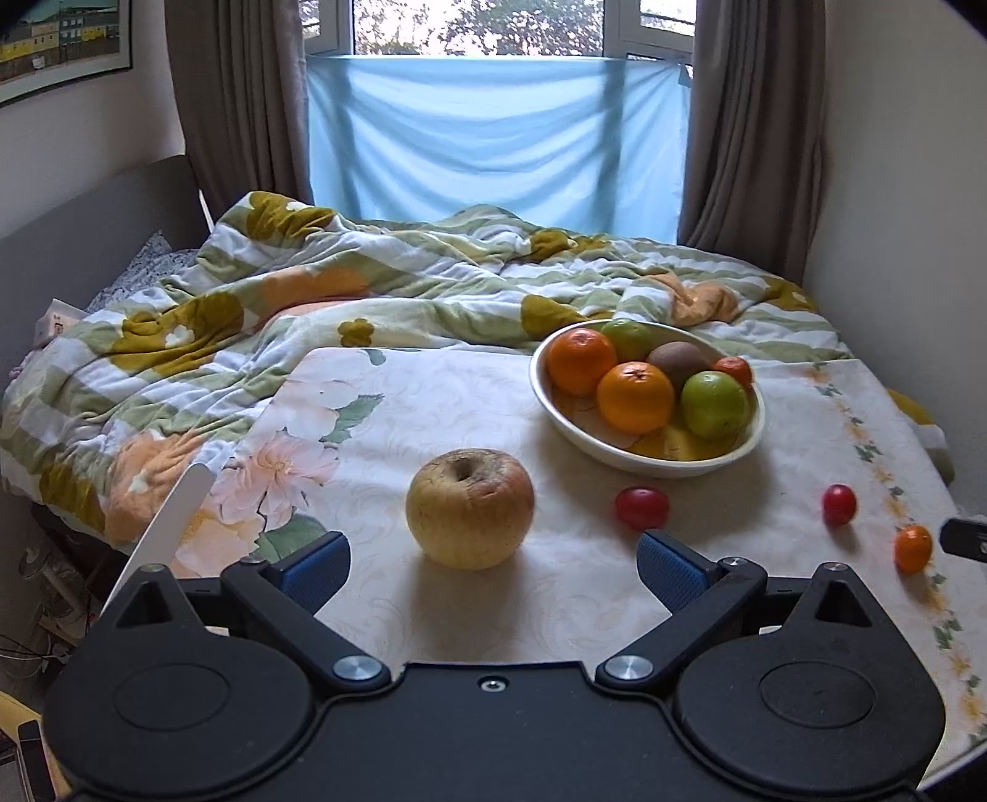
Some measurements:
Does the small red fruit at [642, 508] sit sideways between the wrinkled brown apple and the image's left edge?
Answer: No
To keep a tool well away from the small red fruit at [642, 508], on which side of the wrinkled brown apple should it wait, left or right in the image?
Answer: Left
